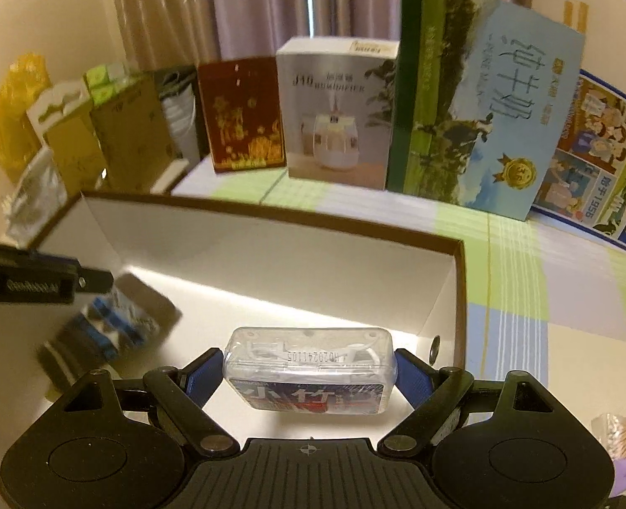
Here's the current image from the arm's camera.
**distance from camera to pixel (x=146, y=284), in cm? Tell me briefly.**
Relative to the camera, pixel (x=146, y=284) sits at a depth of 27.7 centimeters.

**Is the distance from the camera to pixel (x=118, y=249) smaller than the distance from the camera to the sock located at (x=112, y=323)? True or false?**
False

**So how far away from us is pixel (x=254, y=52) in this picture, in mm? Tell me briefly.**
Looking through the camera, pixel (x=254, y=52) is about 1142 millimeters away.

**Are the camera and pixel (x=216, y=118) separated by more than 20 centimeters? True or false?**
True

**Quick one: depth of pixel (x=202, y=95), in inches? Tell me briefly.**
The distance from the camera to pixel (x=202, y=95) is 13.8 inches.

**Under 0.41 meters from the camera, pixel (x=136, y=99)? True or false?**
False

